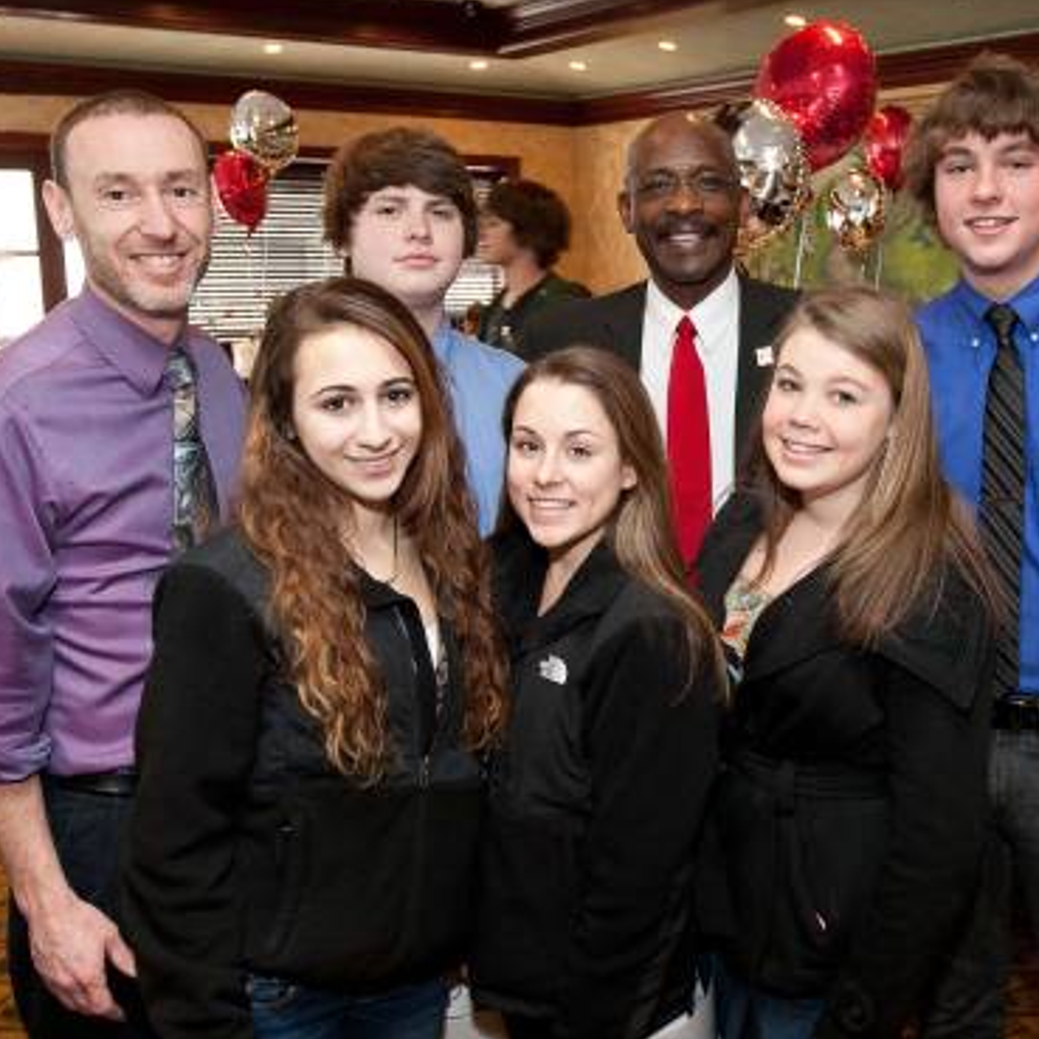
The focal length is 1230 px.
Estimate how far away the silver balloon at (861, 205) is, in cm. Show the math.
Edges: (855, 167), (855, 252)
Physical size ~ 34.4 cm
Size in pixels = 252 - 167 = 85 px
Distance from the camera = focal length * physical size / size in pixels = 1230 * 34.4 / 85 = 497.8 cm
